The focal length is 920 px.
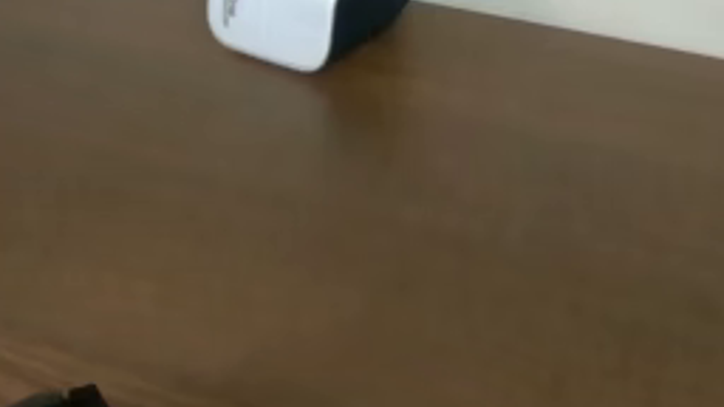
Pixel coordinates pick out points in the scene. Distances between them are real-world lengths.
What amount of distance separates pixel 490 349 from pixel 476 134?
0.168 metres

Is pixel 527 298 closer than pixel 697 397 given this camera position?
No

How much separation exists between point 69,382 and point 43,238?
90mm

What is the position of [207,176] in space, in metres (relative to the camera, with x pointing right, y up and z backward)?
(-0.071, 0.014, -0.466)

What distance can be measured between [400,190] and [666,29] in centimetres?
25.4

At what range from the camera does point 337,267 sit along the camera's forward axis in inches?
15.95

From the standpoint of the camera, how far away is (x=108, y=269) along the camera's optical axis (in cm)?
40.6

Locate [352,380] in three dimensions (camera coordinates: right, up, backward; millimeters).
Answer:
(-1, -64, -351)

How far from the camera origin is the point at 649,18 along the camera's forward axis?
0.589 meters

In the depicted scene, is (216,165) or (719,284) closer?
(719,284)

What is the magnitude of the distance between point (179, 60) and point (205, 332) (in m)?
0.241

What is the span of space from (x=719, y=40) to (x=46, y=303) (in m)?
0.428

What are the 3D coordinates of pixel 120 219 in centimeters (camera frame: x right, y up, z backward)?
(-10.4, -0.6, -43.7)

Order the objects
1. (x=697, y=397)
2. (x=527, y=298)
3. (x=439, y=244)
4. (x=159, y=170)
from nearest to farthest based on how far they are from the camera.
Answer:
(x=697, y=397) < (x=527, y=298) < (x=439, y=244) < (x=159, y=170)

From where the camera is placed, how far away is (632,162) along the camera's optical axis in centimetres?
47.4

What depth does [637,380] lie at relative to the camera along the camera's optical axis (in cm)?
34.5

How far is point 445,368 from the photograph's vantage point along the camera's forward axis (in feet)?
1.157

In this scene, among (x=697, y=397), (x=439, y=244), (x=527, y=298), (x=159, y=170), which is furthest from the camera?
(x=159, y=170)

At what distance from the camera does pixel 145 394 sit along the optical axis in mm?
348

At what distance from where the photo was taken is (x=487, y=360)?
1.168 ft

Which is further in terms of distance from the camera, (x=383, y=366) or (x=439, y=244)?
(x=439, y=244)

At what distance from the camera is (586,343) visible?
0.362 metres

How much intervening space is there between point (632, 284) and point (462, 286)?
0.074 meters
